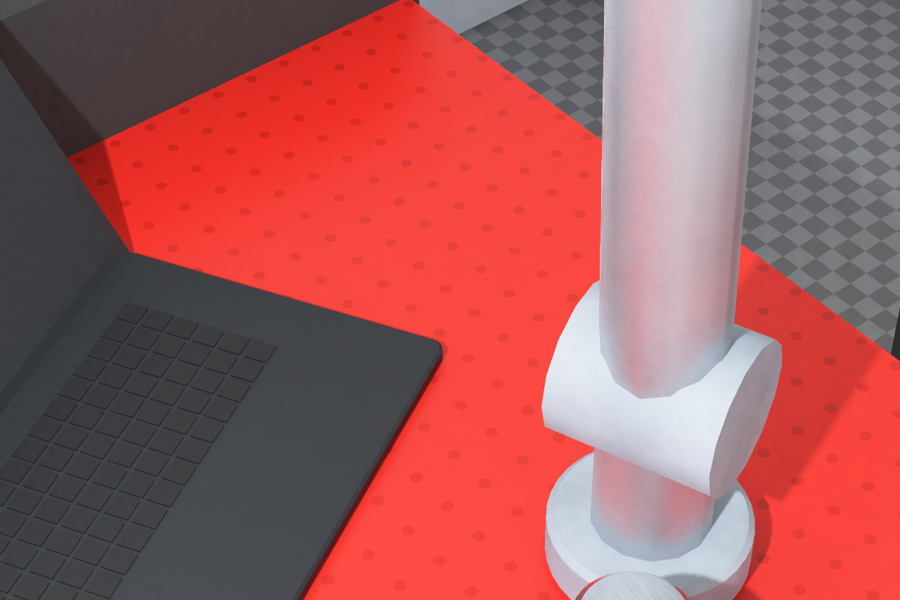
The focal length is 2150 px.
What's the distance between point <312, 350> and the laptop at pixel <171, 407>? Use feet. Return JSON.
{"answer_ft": 0.3}
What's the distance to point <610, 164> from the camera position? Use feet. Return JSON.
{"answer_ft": 3.4}
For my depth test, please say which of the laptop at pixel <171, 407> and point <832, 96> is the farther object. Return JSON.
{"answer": "point <832, 96>"}
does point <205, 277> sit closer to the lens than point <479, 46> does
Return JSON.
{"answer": true}
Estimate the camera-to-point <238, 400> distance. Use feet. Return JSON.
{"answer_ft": 4.5}
